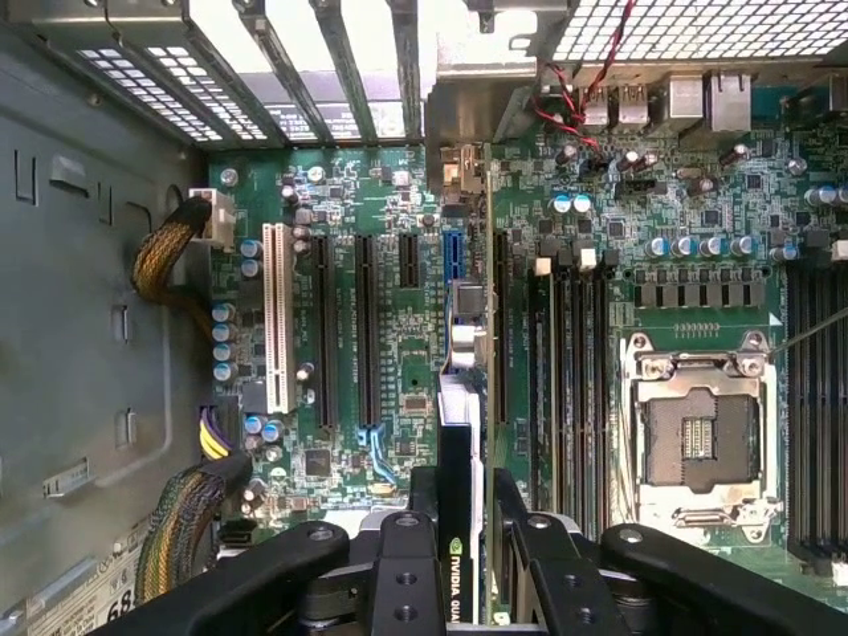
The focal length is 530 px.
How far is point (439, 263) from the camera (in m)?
0.24
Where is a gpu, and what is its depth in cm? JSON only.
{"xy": [460, 398], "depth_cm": 15.0}
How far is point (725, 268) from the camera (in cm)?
24.5
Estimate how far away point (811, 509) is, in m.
0.25
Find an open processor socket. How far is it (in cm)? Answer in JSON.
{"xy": [697, 437], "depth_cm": 24.6}
